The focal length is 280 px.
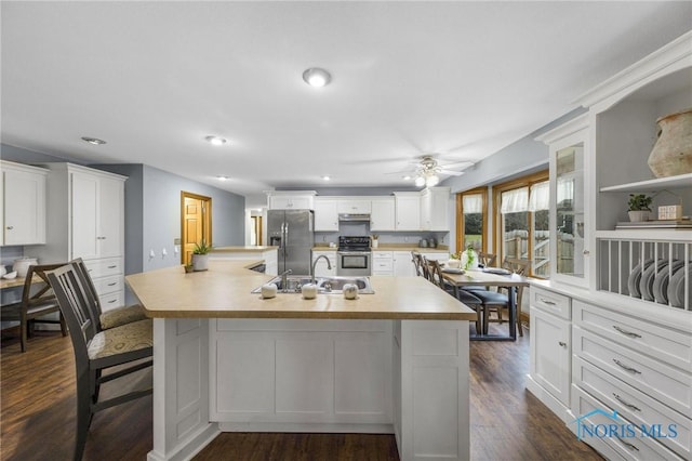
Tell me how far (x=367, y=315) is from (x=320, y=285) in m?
0.79

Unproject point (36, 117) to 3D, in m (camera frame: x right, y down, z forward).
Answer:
(-2.78, -1.01, 2.51)

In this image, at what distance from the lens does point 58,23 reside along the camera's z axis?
4.53 feet

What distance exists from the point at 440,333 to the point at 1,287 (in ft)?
13.7

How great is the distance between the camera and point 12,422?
1.89 metres

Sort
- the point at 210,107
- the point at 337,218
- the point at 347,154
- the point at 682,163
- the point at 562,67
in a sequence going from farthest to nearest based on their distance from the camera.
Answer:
1. the point at 337,218
2. the point at 347,154
3. the point at 210,107
4. the point at 562,67
5. the point at 682,163

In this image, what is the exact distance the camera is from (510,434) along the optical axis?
1815 mm

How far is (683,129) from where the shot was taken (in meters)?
1.41

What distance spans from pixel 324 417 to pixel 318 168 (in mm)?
3570

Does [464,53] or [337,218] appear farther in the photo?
[337,218]

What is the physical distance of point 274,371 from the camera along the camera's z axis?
1758 mm

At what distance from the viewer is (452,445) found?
4.90ft

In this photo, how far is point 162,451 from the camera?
1.49 meters

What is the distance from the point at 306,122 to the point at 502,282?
2.55 meters

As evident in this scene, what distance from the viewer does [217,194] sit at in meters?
6.73

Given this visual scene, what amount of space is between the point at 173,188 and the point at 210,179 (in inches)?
27.7

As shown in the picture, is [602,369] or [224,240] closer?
[602,369]

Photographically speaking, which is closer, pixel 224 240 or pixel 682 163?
pixel 682 163

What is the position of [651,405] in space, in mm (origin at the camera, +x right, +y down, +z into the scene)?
(1511, 864, 1385)

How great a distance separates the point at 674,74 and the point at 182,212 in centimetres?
620

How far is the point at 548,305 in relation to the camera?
2.08m

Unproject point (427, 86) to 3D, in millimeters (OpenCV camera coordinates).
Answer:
(573, -1013, 1964)

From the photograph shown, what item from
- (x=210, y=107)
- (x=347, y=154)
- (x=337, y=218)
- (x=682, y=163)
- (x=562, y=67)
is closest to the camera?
(x=682, y=163)
